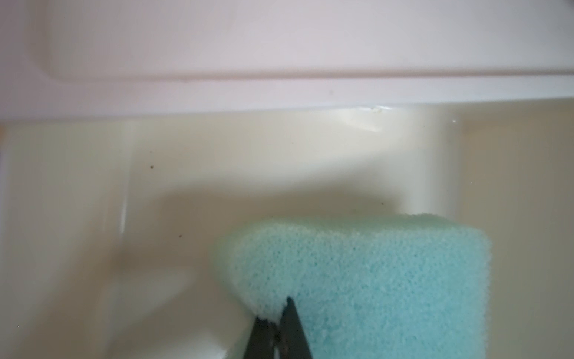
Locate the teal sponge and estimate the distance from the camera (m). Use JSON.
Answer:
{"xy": [372, 295], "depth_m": 0.099}

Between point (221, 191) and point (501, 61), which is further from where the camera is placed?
point (221, 191)

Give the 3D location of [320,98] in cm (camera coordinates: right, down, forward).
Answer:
(0.8, -1.7, 5.7)

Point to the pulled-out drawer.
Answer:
(56, 236)

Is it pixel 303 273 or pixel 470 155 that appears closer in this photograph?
pixel 303 273

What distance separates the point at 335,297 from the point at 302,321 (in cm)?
1.4

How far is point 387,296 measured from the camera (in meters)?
0.10

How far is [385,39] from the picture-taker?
2.52 inches

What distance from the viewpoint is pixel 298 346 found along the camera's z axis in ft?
0.23

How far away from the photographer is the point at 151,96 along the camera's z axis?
50 millimetres

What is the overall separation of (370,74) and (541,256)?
0.12m

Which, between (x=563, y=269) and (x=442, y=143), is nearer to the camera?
(x=563, y=269)

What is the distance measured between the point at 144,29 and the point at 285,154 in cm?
7.9

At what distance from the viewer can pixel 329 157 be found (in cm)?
12.7

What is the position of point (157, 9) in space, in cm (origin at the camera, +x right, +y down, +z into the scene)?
(-2.8, -3.5, 5.2)

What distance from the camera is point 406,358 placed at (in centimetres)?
10.5

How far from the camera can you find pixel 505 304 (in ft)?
0.44

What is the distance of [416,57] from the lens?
6.6 centimetres

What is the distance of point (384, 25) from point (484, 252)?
0.356ft
